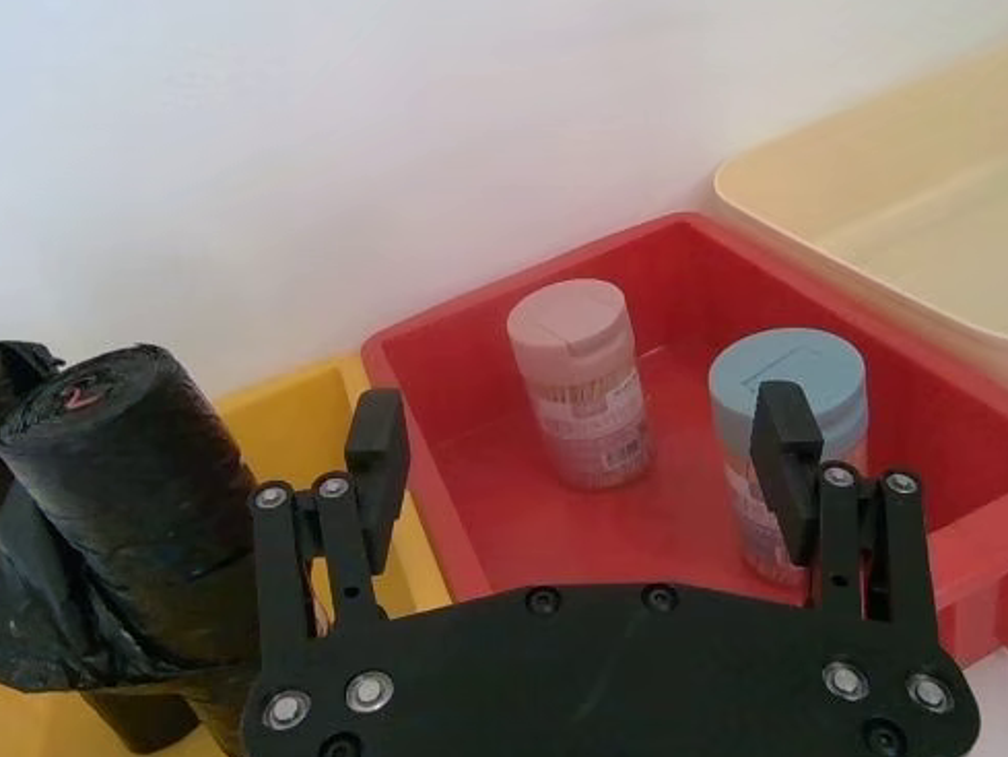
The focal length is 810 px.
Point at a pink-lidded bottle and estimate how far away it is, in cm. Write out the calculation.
Position in the image: (569, 331)
Edge pixels: (558, 282), (609, 484)
Apparent size = sqrt((609 - 558)^2 + (484 - 282)^2) = 208 px
Actual size: about 9.3 cm
Depth = focal length * actual size / apparent size = 810 * 9.3 / 208 = 36.2 cm
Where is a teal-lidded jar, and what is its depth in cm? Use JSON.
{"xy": [813, 359], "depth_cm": 27.4}
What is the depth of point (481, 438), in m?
0.413
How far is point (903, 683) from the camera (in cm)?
10.3
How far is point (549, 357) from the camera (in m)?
0.330
